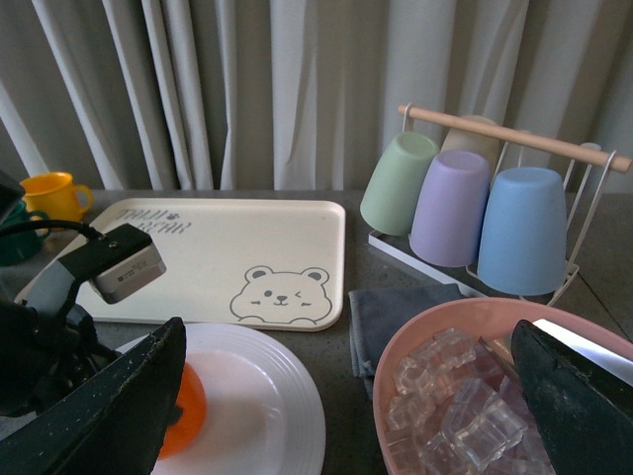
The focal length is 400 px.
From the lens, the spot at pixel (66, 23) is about 55.3 centimetres away.
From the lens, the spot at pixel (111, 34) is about 58.3 centimetres away.
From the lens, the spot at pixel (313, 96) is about 57.7 centimetres away.
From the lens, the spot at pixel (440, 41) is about 51.5 centimetres away.
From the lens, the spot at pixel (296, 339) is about 40.1 centimetres away.
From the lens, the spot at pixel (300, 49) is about 53.3 centimetres away.
